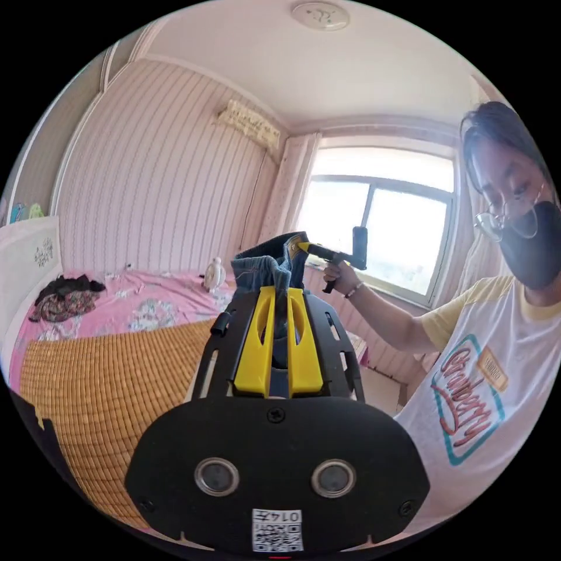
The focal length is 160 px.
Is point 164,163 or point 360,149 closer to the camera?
point 164,163

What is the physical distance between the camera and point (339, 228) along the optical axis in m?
2.306

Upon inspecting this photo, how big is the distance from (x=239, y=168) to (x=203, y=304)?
6.782 ft

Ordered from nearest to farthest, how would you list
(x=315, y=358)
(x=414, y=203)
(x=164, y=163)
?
1. (x=315, y=358)
2. (x=164, y=163)
3. (x=414, y=203)

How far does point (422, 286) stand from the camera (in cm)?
176.5

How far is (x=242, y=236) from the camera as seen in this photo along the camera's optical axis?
2637 mm

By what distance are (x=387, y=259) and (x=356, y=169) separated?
4.927 feet

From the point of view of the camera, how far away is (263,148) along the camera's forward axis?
2.135m

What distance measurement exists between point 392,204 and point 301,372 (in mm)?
2675

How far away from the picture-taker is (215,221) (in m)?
2.194

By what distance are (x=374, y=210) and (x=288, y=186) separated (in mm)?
1377

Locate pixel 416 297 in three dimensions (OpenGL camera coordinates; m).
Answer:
(1.832, -0.149, -1.794)

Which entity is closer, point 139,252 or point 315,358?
point 315,358

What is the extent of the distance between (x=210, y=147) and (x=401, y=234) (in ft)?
9.462

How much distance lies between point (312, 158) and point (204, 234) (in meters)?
2.121

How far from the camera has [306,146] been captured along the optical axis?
2157 millimetres

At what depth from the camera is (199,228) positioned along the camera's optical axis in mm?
2059

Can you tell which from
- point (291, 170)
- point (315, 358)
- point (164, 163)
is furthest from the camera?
point (291, 170)

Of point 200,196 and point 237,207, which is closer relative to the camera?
point 200,196

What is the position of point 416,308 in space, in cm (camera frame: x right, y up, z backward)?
(175.9, -28.7, -170.2)

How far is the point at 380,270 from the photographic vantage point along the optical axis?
2.084m

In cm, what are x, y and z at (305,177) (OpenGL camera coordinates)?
(36.8, 171.4, -224.6)

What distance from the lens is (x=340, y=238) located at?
2.302 meters
